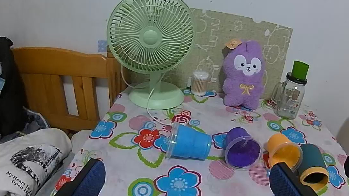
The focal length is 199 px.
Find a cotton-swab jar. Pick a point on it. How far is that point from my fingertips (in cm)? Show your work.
Where the fingertips would meet: at (185, 155), depth ≈ 13.1 cm
Cotton-swab jar: at (199, 83), depth ≈ 66.3 cm
Forward = object depth - fingertip depth = 66.3 - 13.1 = 53.2 cm
Right of the fingertips ≈ 4.6 cm
Down from the fingertips ≈ -10.3 cm
Distance = √(forward² + right² + down²) = √(53.2² + 4.6² + (-10.3)²) = 54.4 cm
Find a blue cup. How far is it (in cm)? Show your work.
Location: (188, 142)
Edge pixels: (169, 139), (209, 149)
Size in the image = √((209 - 169)² + (149 - 139)²) = 41 px
True size ≈ 8.1 cm
Distance from the camera = focal length × true size / size in the image = 199 × 8.1 / 41 = 39.3 cm
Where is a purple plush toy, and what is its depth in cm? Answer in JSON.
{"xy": [244, 73], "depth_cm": 59.4}
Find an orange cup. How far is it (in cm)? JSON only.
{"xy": [283, 151], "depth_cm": 39.7}
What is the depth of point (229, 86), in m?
0.620
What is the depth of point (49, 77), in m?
0.684
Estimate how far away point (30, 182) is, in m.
0.344
